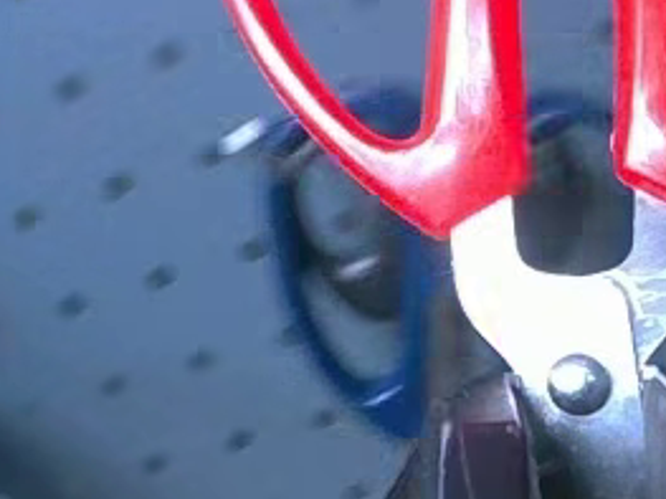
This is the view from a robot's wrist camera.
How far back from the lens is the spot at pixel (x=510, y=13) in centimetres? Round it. Its depth is about 10 cm.
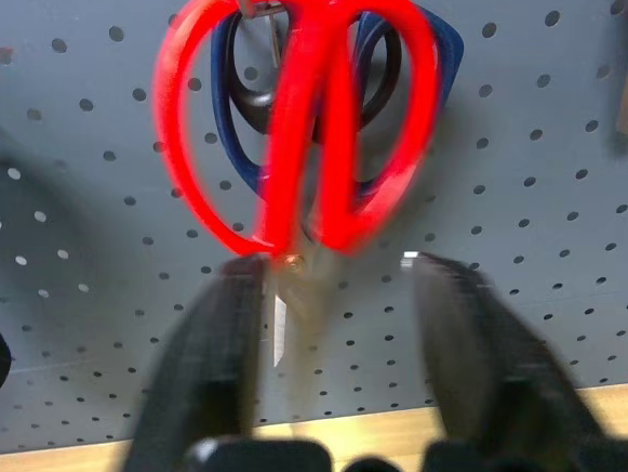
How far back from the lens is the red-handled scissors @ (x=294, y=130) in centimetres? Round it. Its depth is about 11 cm.
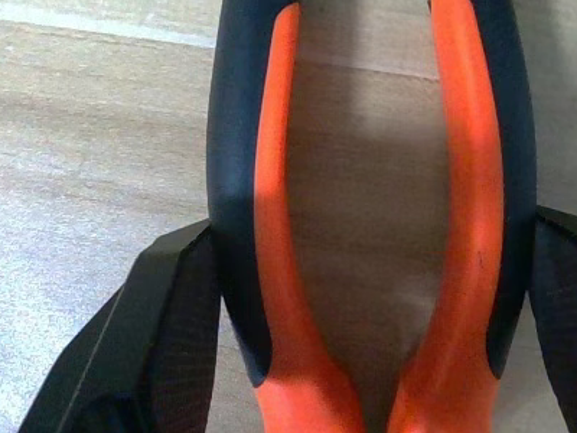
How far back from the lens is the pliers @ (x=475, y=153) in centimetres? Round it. Its depth is about 9 cm.
